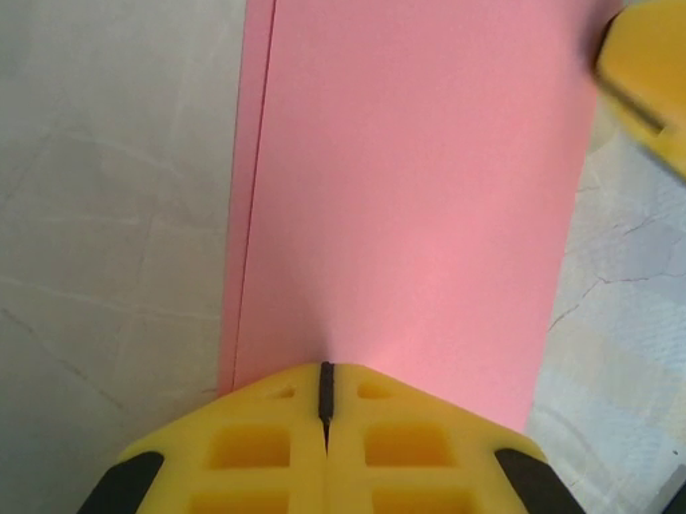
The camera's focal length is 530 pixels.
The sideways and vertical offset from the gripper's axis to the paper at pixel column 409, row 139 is 1.4 centimetres right and 4.1 centimetres up.
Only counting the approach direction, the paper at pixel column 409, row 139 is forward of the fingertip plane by 1.7 centimetres.
